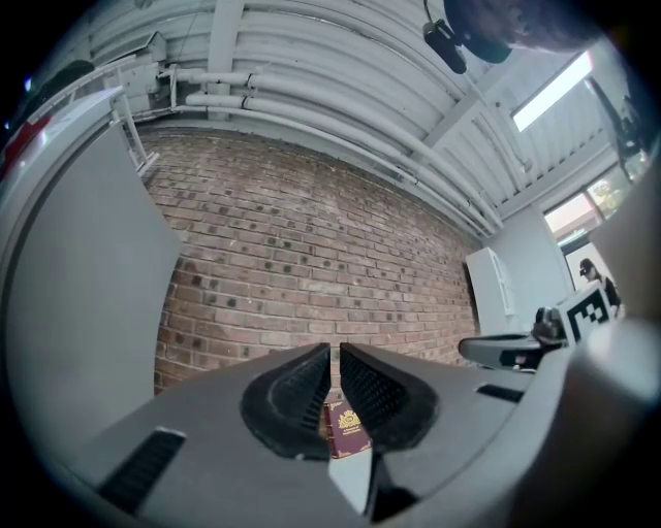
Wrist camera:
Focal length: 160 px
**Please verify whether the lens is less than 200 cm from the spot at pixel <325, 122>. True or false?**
True.

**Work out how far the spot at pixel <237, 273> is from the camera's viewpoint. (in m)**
0.577

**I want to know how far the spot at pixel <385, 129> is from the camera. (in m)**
0.883

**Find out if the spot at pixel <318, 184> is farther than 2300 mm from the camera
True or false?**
False.

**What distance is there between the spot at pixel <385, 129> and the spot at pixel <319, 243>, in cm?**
98.4

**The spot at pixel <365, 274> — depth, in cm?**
81.2

